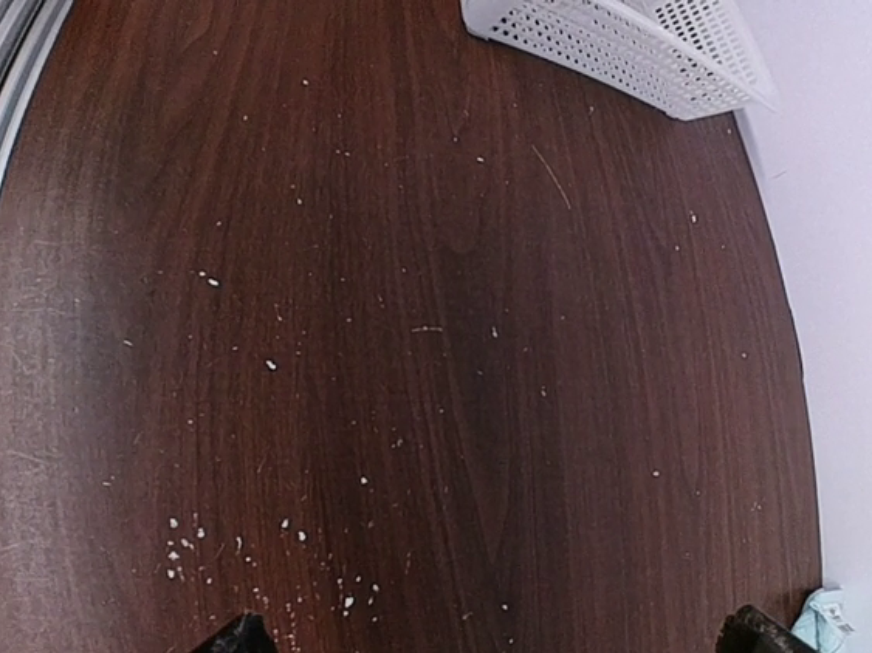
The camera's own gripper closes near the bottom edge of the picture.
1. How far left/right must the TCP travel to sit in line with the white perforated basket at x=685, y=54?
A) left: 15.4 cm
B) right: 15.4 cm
B)
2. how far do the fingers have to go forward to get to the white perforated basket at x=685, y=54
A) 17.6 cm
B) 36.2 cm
B)
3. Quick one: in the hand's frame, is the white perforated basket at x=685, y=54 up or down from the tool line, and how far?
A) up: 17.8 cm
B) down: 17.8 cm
A)
